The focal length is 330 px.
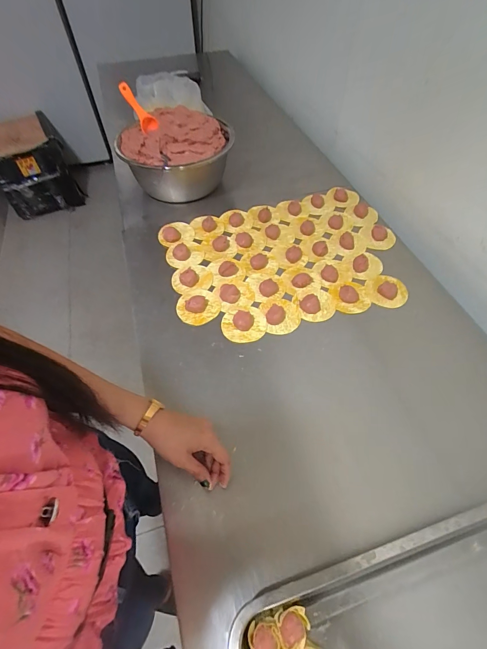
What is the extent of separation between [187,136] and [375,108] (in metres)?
0.54

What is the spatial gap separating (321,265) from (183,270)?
0.29m

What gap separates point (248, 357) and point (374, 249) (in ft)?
1.28

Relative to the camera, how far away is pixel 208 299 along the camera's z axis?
2.143 feet

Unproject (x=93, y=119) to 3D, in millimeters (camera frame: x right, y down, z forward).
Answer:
(-1037, -1417, 2291)

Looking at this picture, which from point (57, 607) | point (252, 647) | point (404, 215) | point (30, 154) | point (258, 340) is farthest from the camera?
point (30, 154)

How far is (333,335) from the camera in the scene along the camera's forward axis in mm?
615

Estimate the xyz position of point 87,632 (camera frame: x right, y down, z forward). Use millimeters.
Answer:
(-141, 279, 300)

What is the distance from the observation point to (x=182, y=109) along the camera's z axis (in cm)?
83.5

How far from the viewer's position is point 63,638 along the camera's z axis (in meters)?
0.25

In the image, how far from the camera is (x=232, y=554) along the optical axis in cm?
41.9

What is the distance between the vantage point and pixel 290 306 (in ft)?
2.12

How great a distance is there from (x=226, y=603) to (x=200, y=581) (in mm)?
39

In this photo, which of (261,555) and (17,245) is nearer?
(261,555)

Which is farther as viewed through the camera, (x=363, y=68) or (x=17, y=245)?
(x=17, y=245)

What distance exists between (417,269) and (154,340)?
54.0 cm

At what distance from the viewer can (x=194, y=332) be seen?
0.62m

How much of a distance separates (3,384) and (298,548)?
1.325 feet

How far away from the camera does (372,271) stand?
702mm

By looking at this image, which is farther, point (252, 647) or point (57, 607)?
point (252, 647)

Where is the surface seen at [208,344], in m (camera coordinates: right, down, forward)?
(-0.063, 0.036, 0.601)

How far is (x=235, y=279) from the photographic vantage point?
684mm

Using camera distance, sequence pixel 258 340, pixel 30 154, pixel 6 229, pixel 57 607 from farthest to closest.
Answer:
pixel 6 229
pixel 30 154
pixel 258 340
pixel 57 607
